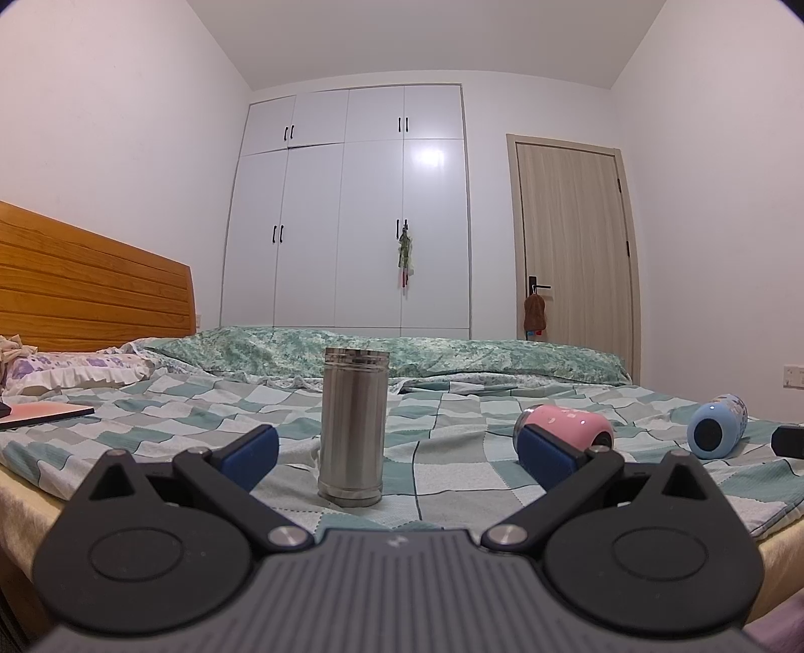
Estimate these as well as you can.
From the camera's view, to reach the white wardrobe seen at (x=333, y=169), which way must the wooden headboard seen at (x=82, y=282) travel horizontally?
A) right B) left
A
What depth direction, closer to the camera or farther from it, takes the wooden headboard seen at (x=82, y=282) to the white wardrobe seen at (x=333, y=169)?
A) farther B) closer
A
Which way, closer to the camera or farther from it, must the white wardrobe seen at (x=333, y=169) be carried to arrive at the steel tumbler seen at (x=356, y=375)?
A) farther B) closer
B
